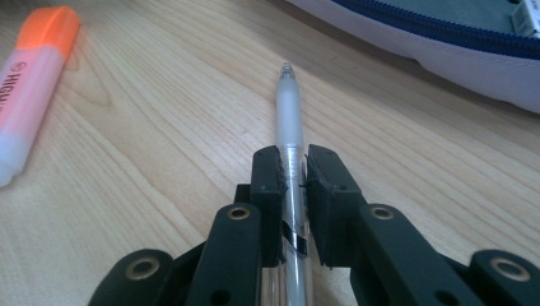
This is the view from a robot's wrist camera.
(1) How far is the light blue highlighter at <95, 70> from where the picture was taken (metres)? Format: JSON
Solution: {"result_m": null}
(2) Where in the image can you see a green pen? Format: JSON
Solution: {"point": null}
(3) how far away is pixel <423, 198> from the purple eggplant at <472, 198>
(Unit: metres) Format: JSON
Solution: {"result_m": null}
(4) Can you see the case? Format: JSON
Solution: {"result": true}
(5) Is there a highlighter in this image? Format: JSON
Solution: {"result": true}
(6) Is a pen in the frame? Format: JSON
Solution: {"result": true}
